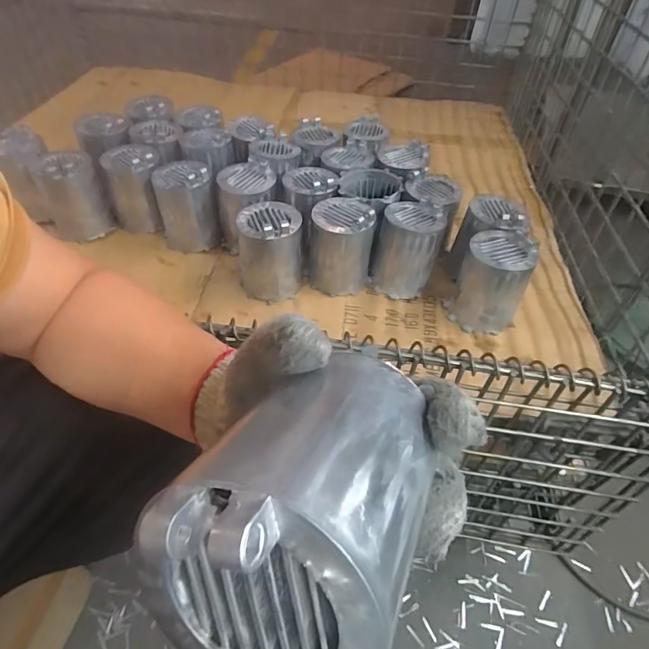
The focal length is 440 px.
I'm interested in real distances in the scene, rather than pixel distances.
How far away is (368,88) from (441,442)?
4.147 feet

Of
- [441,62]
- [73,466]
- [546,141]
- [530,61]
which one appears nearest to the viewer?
[73,466]

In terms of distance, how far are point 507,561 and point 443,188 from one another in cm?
64.3

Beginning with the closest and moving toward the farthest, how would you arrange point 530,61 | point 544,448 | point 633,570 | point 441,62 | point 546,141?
1. point 544,448
2. point 633,570
3. point 546,141
4. point 530,61
5. point 441,62

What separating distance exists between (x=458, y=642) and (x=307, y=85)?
1.396 metres

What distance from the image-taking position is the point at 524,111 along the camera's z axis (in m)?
0.990

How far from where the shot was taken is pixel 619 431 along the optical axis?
0.486 meters

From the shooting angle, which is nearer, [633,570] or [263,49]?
[633,570]

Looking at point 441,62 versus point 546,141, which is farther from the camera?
point 441,62

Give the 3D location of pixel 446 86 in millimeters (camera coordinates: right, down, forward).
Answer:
(323, -630, 1160)

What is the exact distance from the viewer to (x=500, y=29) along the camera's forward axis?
1.061 m

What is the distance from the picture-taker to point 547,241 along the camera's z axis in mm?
769

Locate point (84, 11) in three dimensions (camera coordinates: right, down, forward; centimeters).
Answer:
(-59.2, -77.4, 108.3)

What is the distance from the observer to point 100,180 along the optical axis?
0.679m

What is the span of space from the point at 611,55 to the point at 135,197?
0.759m

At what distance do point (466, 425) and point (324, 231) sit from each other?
1.417 feet

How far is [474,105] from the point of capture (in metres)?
1.145

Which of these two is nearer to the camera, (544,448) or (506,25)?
(544,448)

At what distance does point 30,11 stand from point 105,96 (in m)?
0.239

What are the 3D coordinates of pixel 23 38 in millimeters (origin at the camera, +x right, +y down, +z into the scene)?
(-724, -688, 1055)

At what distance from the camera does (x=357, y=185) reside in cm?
68.7

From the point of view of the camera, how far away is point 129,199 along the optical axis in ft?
2.230

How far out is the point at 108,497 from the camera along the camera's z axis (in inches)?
14.20
